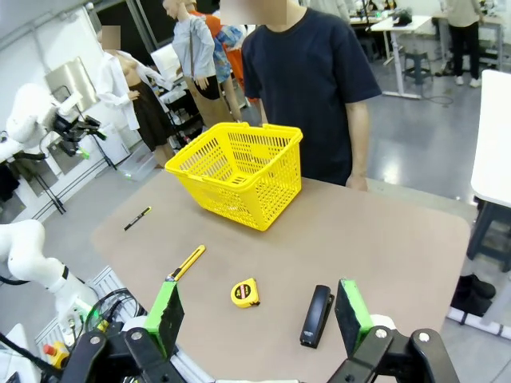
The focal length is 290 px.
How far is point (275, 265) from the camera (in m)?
0.671
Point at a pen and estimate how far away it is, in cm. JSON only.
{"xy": [148, 209], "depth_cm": 104.4}
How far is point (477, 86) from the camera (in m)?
2.727
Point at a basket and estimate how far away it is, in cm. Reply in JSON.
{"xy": [238, 169], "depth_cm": 99.7}
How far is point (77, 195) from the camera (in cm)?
364.8
